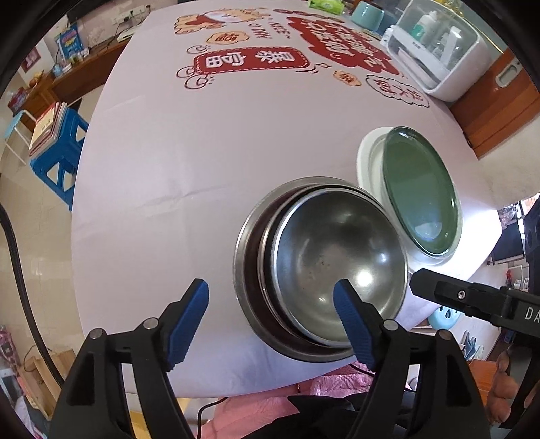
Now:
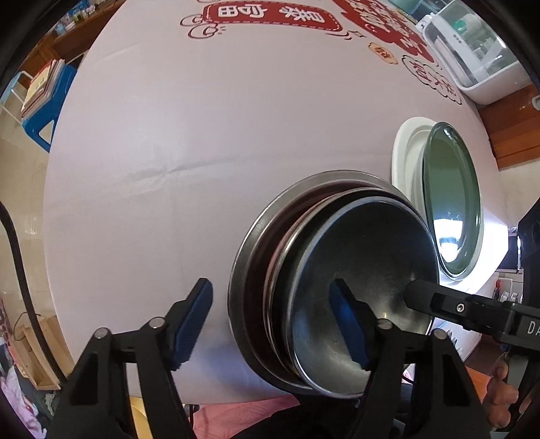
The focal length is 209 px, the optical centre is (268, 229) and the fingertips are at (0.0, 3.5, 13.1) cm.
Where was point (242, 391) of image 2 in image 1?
[263, 379]
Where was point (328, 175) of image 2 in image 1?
[298, 182]
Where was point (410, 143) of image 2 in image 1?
[373, 153]
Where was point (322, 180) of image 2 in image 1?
[293, 186]
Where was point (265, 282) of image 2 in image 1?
[258, 272]
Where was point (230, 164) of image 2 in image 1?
[227, 188]
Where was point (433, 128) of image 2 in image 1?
[390, 133]
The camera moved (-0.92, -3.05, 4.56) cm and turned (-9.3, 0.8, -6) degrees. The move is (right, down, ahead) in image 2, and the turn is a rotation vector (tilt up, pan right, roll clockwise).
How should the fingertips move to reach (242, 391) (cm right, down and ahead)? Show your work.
In image 1: (263, 379)
Lens distortion: too large to triangulate
Estimated depth ≈ 14.9 cm
Right of the camera ≈ -2.5 cm
Down from the camera ≈ 15.0 cm
Offset = (right, down, depth) − fingertips = (-2.5, 15.0, 14.9) − (0.0, 3.5, 13.1) = (-2.5, 11.5, 1.8) cm
Between the fingers? no
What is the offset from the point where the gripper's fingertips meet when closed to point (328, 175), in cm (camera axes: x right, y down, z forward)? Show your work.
In image 1: (298, 182)
Lens distortion: too large to triangulate
Estimated depth ≈ 11.5 cm
Right of the camera ≈ 3.5 cm
Down from the camera ≈ -3.1 cm
Offset = (right, down, depth) − fingertips = (3.5, -3.1, 11.5) − (0.0, 3.5, 13.1) = (3.5, -6.6, -1.6) cm
Between the fingers? no
